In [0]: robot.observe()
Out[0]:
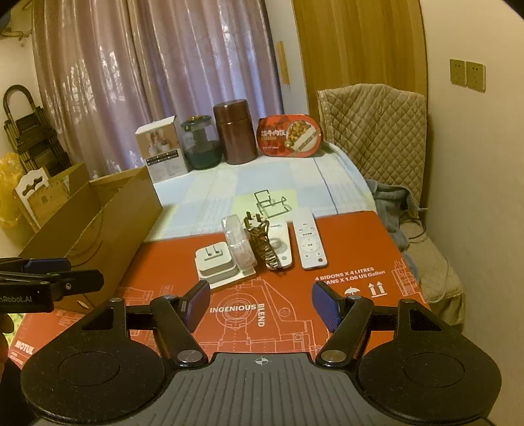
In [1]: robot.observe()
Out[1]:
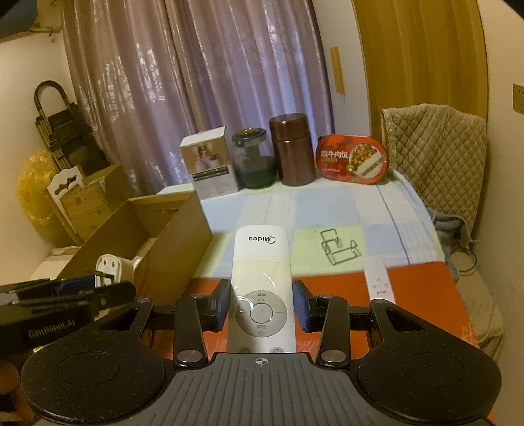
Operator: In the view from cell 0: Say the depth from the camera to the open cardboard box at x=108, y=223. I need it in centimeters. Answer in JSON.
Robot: {"result_cm": 39.1}
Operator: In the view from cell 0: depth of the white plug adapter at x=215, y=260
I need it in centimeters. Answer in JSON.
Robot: {"result_cm": 38.2}
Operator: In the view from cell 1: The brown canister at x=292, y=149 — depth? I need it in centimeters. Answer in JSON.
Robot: {"result_cm": 64.3}
